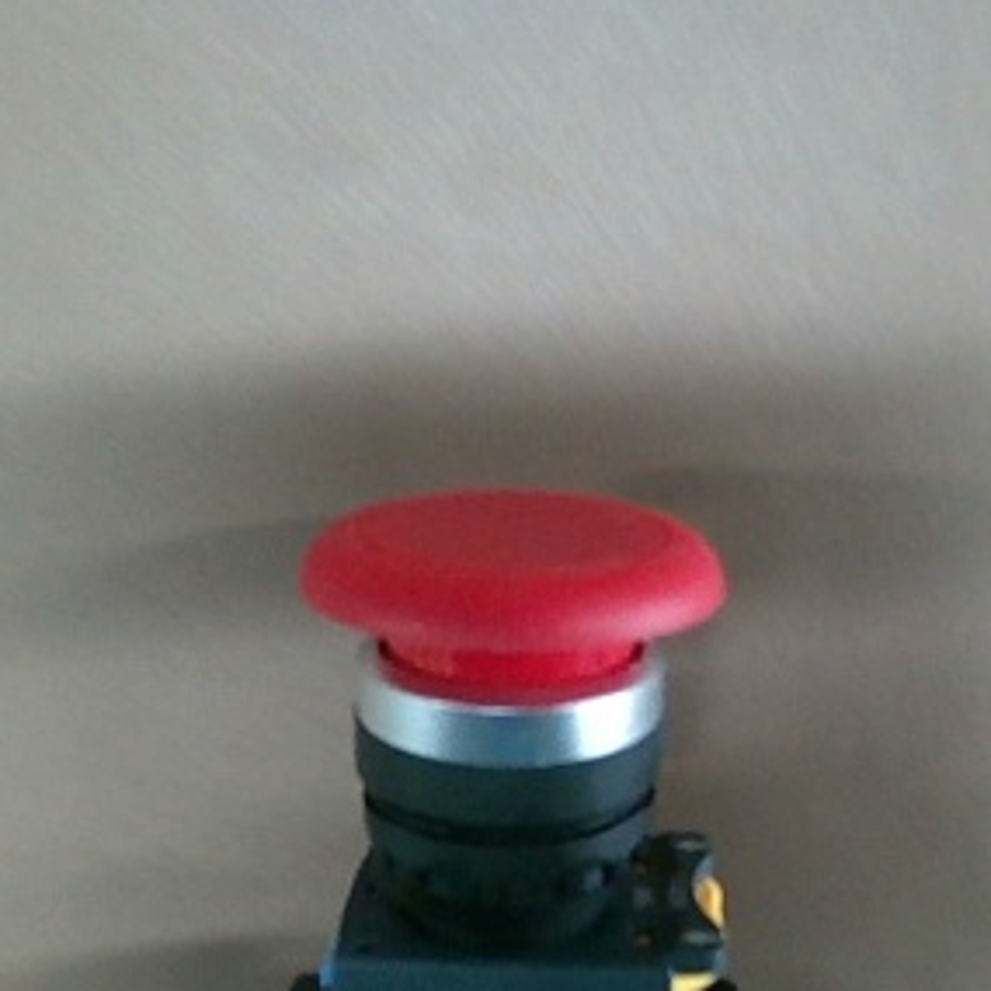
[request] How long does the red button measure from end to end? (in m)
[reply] approximately 0.04 metres
